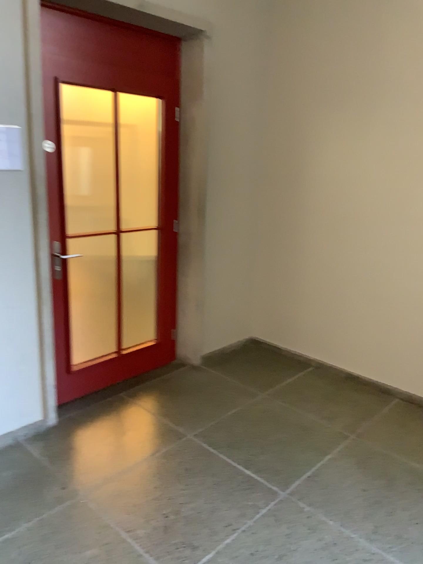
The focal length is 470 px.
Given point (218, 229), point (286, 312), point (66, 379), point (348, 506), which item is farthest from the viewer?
point (286, 312)

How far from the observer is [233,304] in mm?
3977

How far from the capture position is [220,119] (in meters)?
3.42

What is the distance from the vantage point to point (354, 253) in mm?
3404

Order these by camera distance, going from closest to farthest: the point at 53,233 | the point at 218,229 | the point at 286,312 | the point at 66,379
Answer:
the point at 53,233 → the point at 66,379 → the point at 218,229 → the point at 286,312

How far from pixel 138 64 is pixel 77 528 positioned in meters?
2.64

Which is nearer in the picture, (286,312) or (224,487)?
(224,487)

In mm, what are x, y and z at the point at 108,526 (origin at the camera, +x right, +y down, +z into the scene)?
(-453, 1106, 2064)

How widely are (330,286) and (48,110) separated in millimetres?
2297

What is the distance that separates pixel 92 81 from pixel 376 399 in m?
2.77

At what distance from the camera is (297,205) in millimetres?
3678

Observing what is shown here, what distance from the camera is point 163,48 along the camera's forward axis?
10.2ft

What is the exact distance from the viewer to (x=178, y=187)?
11.2 feet

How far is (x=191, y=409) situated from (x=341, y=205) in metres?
1.80

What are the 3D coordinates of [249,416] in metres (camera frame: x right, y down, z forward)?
(0.25, 0.90, 3.00)

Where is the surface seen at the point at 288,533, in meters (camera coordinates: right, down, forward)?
(0.35, 1.14, 2.08)

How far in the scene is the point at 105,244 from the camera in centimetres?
308

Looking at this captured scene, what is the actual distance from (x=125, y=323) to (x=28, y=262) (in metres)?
1.00

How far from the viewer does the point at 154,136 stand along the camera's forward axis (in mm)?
3227

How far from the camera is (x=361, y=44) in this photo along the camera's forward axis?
313 centimetres

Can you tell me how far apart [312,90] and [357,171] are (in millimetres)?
699
